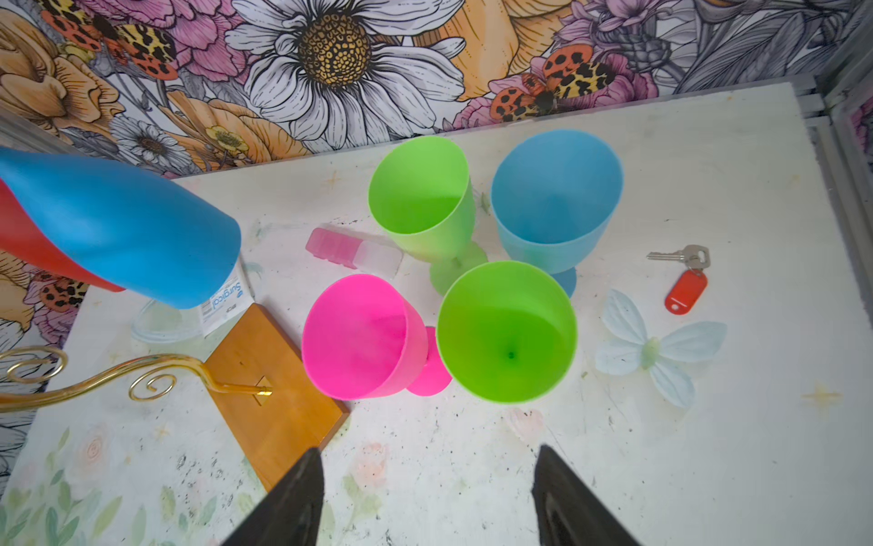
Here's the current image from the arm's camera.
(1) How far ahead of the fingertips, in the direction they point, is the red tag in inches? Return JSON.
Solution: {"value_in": 8.4}
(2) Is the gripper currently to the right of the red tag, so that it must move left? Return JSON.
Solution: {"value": false}
